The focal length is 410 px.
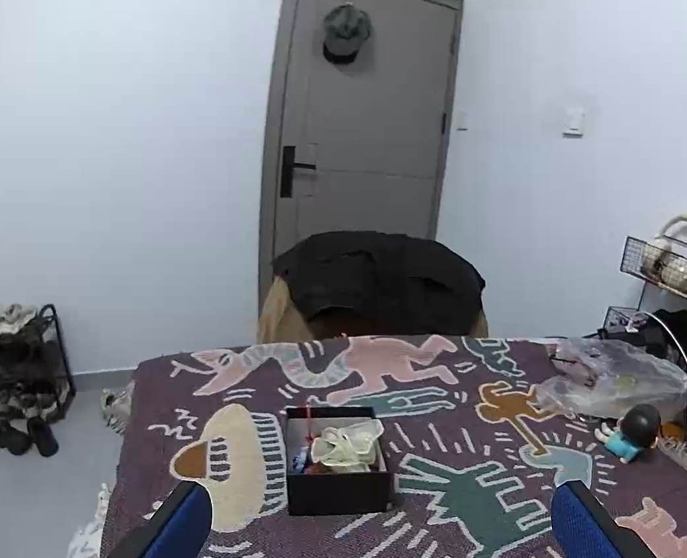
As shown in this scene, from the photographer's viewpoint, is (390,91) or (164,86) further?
(390,91)

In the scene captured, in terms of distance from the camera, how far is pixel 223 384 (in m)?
0.594

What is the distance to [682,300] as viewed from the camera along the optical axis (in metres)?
0.785

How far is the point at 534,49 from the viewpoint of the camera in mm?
1305

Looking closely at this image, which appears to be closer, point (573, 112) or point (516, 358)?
point (516, 358)

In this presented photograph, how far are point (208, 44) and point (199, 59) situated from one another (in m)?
0.077

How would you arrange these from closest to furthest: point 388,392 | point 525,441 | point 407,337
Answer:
1. point 525,441
2. point 388,392
3. point 407,337

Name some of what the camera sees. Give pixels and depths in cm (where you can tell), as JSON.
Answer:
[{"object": "open black jewelry box", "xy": [337, 464], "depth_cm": 37.4}, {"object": "wire rack", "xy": [676, 265]}, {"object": "black jacket", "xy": [378, 281], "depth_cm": 92.3}, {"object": "patterned table cloth", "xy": [441, 553], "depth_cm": 31.5}]

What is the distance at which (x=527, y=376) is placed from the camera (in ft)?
2.238

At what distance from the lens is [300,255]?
3.019 feet

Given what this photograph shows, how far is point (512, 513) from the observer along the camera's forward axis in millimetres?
365

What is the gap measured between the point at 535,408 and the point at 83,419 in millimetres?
1848

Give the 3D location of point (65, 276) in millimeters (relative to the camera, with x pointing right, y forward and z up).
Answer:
(-1300, 1592, 85)

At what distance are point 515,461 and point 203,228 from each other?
1.635 metres

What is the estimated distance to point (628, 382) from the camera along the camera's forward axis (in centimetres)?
54.5

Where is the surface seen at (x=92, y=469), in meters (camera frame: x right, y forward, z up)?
(-1.012, 1.252, -0.678)

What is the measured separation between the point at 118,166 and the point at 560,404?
1.815 meters

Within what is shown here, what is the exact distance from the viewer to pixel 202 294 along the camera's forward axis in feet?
6.054
